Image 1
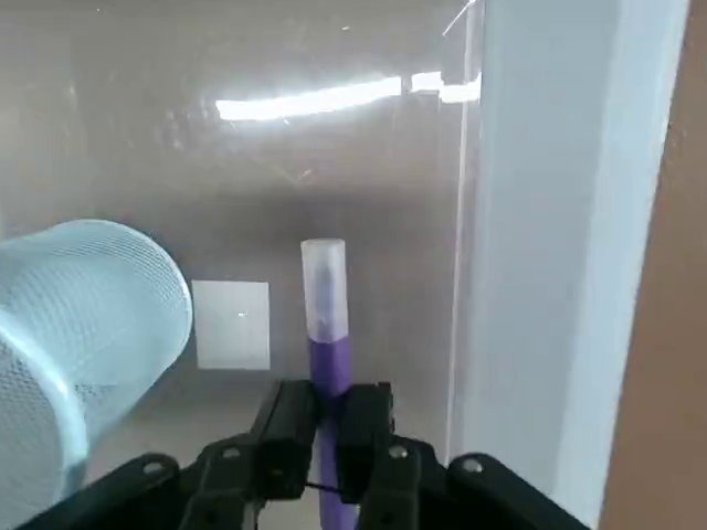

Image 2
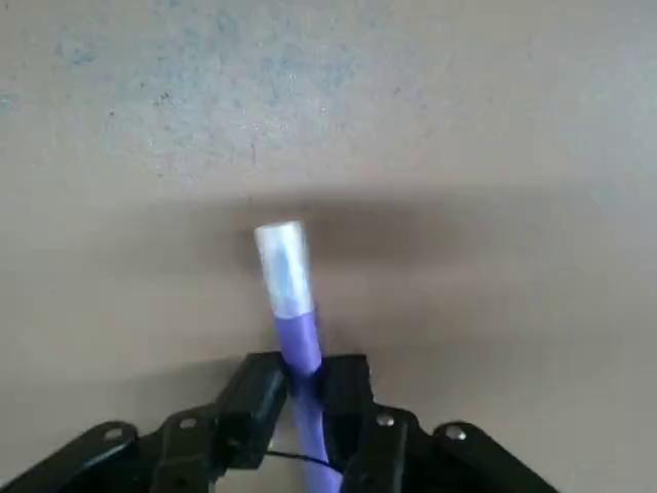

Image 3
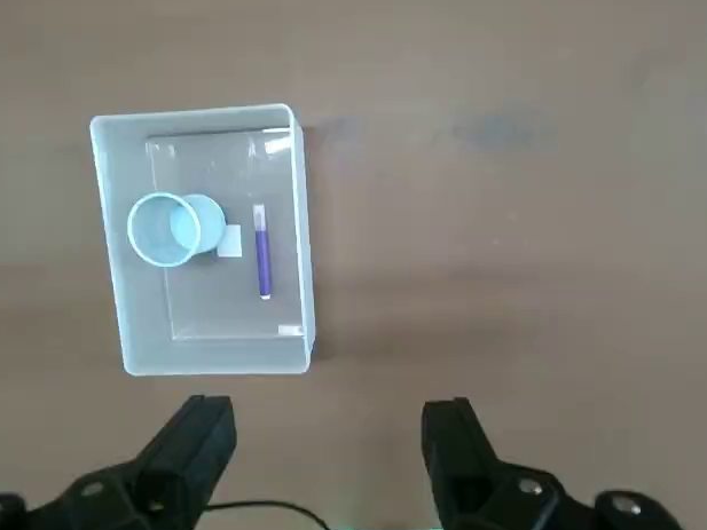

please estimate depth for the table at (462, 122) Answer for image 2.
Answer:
15.0 cm
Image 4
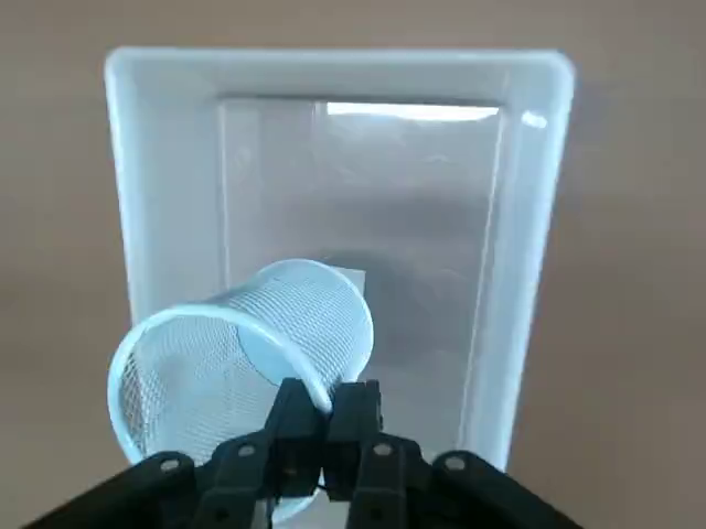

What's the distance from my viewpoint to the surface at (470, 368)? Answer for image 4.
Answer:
34.4 cm
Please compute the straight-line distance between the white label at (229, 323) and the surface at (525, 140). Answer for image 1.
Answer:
16.0 cm
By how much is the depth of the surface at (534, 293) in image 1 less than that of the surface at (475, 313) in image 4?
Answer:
12.3 cm
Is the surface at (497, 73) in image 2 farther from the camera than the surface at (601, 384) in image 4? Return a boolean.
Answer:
false
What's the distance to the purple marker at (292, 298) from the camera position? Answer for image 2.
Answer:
14.8 cm
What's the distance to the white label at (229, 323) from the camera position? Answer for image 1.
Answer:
20.4 cm
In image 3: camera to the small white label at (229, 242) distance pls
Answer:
63.1 cm
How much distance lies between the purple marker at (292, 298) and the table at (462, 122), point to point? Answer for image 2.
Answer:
9.2 cm
